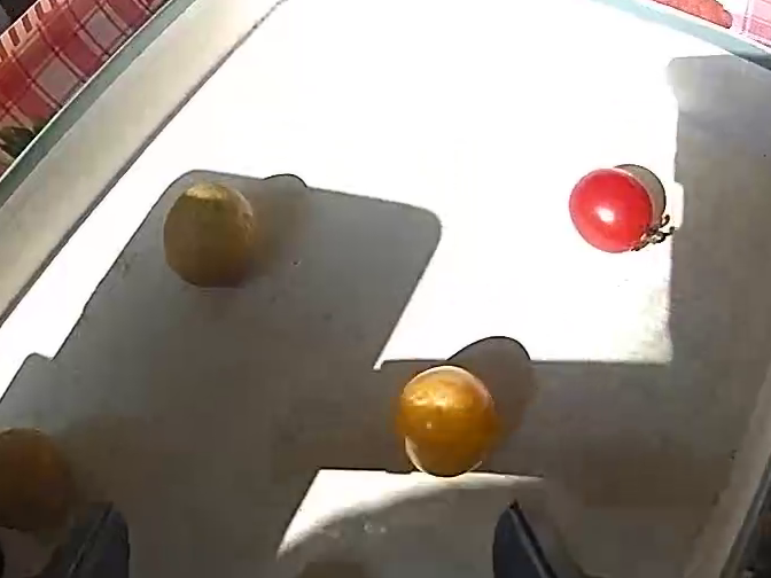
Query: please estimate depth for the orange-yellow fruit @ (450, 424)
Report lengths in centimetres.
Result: 14.0 centimetres
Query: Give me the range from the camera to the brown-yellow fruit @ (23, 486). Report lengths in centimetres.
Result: 15.7 centimetres
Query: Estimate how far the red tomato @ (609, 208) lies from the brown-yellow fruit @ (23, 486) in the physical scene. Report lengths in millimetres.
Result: 155 millimetres
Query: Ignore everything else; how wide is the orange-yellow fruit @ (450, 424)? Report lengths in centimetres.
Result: 2.0 centimetres
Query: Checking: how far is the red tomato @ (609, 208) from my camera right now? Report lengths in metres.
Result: 0.156 metres
